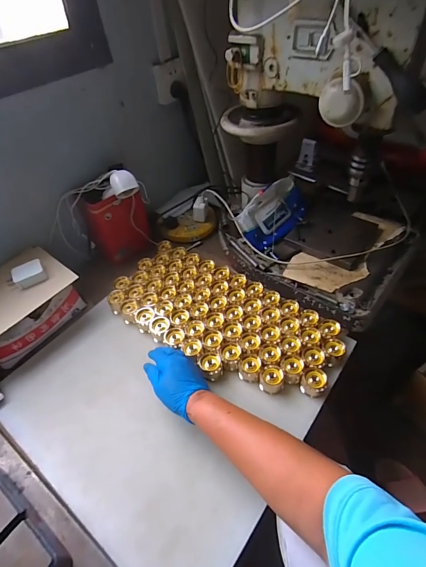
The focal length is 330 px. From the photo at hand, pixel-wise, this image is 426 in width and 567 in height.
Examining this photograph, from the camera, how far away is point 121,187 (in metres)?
0.675

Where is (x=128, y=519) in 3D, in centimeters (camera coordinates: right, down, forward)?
(-11.8, 33.1, 45.6)

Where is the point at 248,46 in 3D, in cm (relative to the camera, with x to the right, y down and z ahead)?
(6.1, -41.2, 56.6)

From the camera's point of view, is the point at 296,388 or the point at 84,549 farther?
the point at 296,388

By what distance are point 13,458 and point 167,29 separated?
34.92 inches

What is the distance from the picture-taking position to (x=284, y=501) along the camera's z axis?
0.353 metres

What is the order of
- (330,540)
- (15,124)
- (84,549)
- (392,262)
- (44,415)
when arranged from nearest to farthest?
(330,540), (84,549), (44,415), (15,124), (392,262)

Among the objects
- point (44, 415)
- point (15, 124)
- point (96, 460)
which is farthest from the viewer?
point (15, 124)

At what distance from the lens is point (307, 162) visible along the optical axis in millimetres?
1072

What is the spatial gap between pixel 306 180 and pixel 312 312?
19.41 inches

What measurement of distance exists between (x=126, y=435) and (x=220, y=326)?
0.817 feet

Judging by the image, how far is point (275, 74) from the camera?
570 millimetres

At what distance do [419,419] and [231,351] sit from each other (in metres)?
0.617

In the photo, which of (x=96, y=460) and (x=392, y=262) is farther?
(x=392, y=262)

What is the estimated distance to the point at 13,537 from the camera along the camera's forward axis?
0.397 meters

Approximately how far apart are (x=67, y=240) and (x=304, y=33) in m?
0.615

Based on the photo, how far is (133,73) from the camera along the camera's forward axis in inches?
28.50

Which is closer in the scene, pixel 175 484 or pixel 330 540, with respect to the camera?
pixel 330 540

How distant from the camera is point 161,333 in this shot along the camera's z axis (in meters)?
0.638

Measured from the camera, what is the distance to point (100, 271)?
2.700 ft

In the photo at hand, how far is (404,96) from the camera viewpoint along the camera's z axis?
1.518 feet

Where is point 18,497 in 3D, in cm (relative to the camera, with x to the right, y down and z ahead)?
(-28.2, 31.0, 47.1)

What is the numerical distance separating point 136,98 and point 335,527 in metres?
0.856
